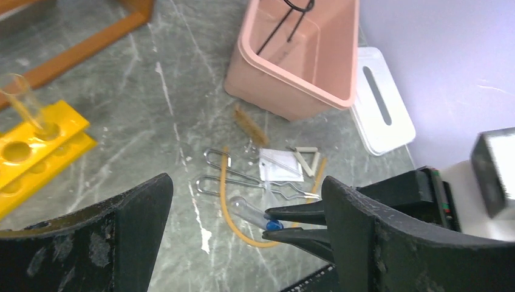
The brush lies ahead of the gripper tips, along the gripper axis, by 256 millimeters.
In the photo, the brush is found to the left of the gripper.
